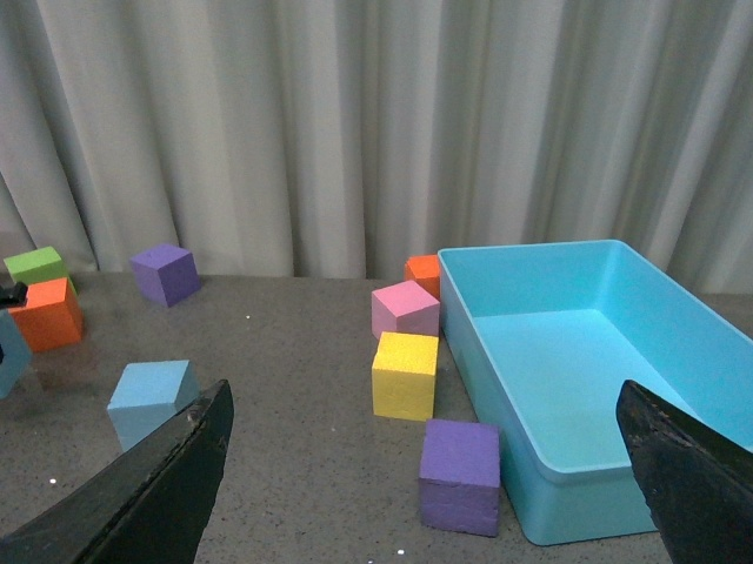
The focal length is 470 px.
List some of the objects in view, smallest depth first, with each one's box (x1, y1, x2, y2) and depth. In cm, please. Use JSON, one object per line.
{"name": "purple cube", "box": [419, 419, 500, 537], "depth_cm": 33.6}
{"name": "light blue cube", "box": [107, 361, 200, 451], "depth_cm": 40.4}
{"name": "yellow cube", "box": [372, 331, 439, 421], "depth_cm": 43.4}
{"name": "light blue cube", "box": [0, 310, 32, 398], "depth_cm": 43.4}
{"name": "pink cube", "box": [372, 280, 440, 338], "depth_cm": 52.3}
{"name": "orange cube", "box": [9, 277, 84, 352], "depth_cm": 54.7}
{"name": "light blue plastic bin", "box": [439, 241, 753, 545], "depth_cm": 57.0}
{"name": "orange cube", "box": [405, 255, 440, 300], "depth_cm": 61.1}
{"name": "purple cube", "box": [129, 243, 200, 307], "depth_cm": 62.5}
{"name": "green cube", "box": [4, 247, 69, 286], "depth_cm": 62.7}

